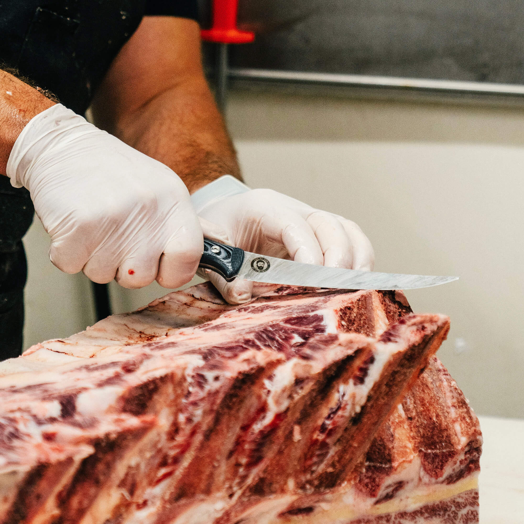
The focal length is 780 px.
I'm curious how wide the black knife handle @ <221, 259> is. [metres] roughly 0.022m
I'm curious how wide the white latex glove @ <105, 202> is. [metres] roughly 0.101m
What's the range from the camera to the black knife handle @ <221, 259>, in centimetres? I'd estimate 56.8cm.
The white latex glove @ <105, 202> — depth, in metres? I'd say 0.545m.
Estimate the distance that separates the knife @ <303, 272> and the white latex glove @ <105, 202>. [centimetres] My estimate is 14.7cm.
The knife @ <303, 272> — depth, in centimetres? I'd estimate 55.4cm.
